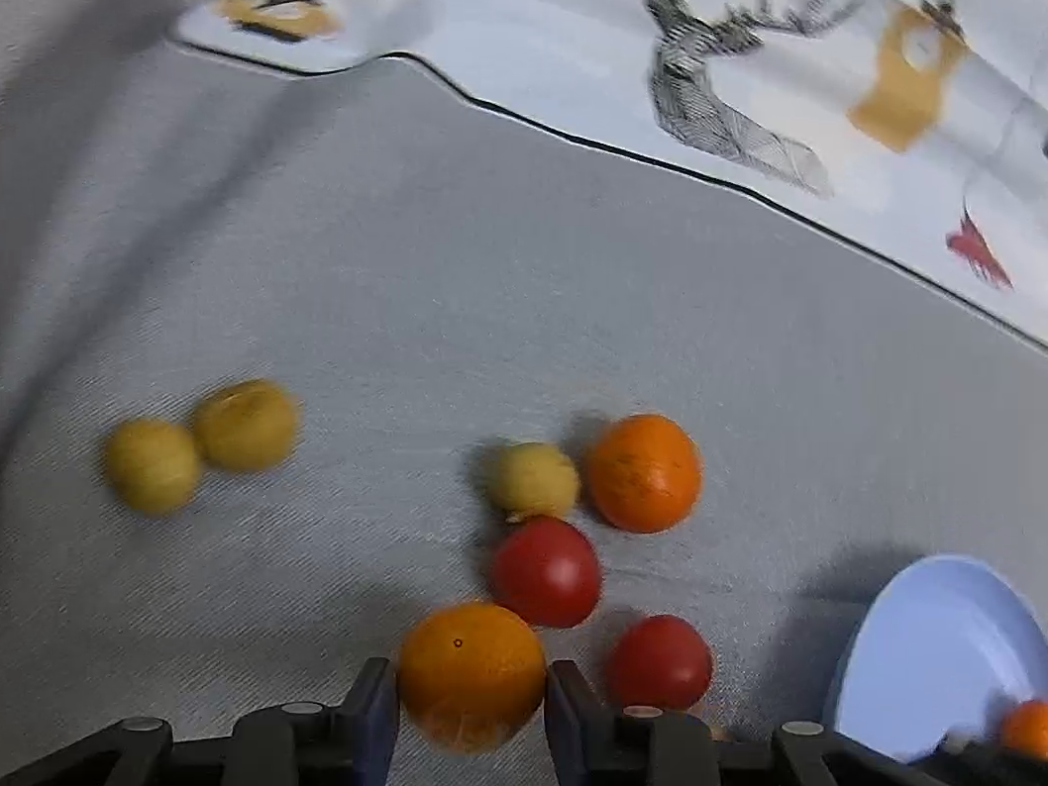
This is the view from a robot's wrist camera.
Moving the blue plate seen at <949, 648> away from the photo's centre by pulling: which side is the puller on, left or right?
Right
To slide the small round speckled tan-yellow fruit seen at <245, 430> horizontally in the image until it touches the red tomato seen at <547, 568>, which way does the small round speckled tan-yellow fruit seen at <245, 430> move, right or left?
Right
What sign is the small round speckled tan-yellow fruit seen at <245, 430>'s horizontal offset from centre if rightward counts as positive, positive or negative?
Negative
